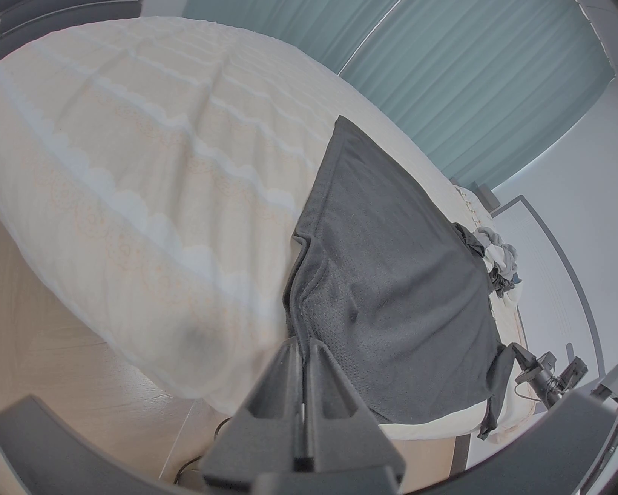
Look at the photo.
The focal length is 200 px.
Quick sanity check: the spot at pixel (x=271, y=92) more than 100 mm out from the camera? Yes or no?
Yes.
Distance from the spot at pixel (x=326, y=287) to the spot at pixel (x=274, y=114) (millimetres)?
217 mm.
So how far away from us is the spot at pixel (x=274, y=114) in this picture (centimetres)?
21.1 cm.
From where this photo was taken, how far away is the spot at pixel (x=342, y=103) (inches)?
18.4 in.
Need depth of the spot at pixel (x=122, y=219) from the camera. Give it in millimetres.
75 mm.
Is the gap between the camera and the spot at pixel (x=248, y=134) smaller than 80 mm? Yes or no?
No.
